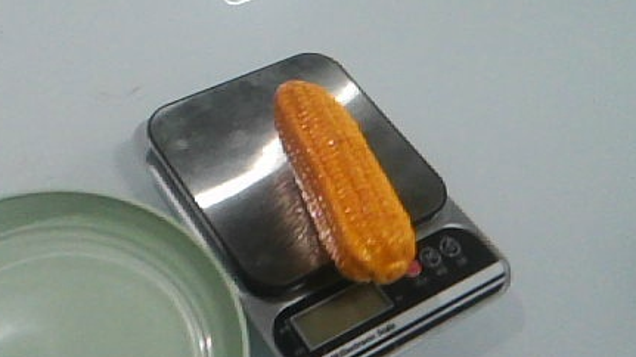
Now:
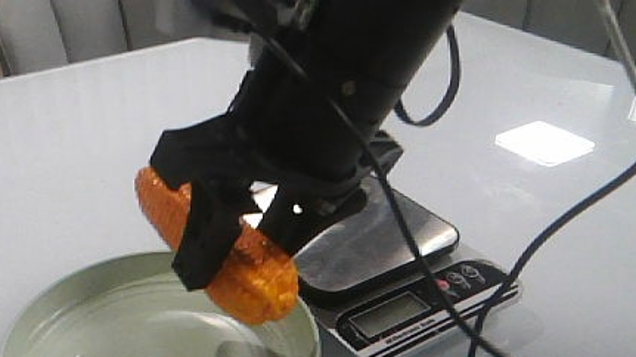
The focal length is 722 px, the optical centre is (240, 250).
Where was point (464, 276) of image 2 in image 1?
[441, 255]
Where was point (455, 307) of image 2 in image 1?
[423, 306]
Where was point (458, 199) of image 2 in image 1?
[457, 99]
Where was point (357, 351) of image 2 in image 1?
out of view
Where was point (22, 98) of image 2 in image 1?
out of view
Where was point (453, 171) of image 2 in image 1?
[460, 49]
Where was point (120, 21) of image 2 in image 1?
out of view
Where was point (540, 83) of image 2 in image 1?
out of view
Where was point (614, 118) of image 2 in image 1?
out of view
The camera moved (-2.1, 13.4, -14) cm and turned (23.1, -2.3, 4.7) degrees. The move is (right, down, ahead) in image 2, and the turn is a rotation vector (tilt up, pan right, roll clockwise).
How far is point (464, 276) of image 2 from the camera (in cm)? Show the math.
Match in image 1: (441, 255)
Lens distortion: small
With the camera's turn undone = (441, 255) rotated by (-23.1, 2.3, -4.7) degrees = (504, 545)
Shift in y = 545 - 276 = 269 px
Pixels from centre = 545 - 250 = 295 px
Depth = (focal length · move down - pixels from centre · move ahead) / shift = (722 · 13.4 - 295 · (-14)) / 269 = (9674.8 - (-4130)) / 269 = 13804.8 / 269 = 51.3 cm
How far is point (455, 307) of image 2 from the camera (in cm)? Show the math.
Match in image 1: (423, 306)
Lens distortion: small
With the camera's turn undone = (423, 306) rotated by (-23.1, 2.3, -4.7) degrees = (496, 609)
Shift in y = 609 - 307 = 302 px
Pixels from centre = 609 - 250 = 359 px
Depth = (focal length · move down - pixels from centre · move ahead) / shift = (722 · 13.4 - 359 · (-14)) / 302 = (9674.8 - (-5026)) / 302 = 14700.8 / 302 = 48.7 cm
